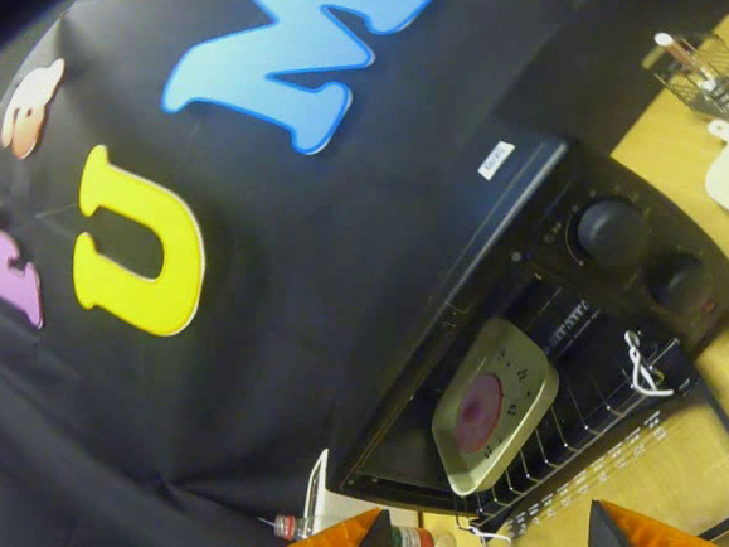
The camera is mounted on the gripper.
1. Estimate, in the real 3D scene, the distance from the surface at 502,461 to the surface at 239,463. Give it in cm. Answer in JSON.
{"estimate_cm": 69}
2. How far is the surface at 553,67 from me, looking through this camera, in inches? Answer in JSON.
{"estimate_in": 15}
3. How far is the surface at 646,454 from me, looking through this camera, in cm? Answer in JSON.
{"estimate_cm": 17}
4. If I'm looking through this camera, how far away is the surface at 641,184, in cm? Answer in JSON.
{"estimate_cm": 16}
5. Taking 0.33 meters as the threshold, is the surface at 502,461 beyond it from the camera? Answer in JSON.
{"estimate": false}
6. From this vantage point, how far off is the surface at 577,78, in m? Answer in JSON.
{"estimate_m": 0.38}
